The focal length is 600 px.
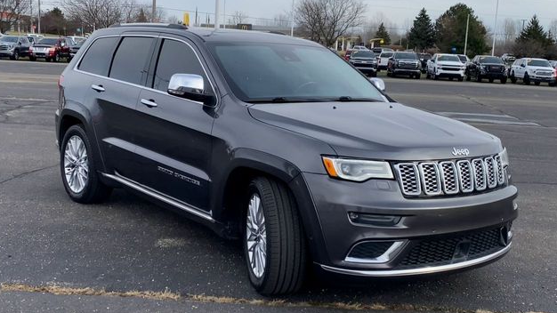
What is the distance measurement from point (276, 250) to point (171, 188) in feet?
4.48

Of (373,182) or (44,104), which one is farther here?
(44,104)

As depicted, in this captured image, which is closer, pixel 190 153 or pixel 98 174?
pixel 190 153

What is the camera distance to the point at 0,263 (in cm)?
451

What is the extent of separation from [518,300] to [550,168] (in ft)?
18.0

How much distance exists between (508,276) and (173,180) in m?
2.69

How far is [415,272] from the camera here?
11.7 feet

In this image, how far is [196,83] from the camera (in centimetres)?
434

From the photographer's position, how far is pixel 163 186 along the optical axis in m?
4.86

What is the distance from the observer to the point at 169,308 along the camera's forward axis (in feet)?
12.6

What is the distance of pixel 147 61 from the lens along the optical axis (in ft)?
17.5

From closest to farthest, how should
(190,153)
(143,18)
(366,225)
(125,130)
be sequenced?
(366,225) < (190,153) < (125,130) < (143,18)

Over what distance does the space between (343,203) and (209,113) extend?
141 cm

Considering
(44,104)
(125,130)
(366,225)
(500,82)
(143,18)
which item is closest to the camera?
(366,225)

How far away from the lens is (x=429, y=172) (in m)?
3.57

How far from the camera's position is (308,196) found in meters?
3.56

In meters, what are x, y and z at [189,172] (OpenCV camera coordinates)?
(-0.67, 0.12, 4.52)

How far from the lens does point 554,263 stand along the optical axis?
16.1ft

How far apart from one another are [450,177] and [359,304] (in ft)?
3.44

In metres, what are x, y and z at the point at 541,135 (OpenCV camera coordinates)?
(5.58, -0.44, 12.75)

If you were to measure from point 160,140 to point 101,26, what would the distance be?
183 feet

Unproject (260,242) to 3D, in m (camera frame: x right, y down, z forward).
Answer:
(-0.12, 0.57, 4.01)

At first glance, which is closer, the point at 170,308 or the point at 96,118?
the point at 170,308
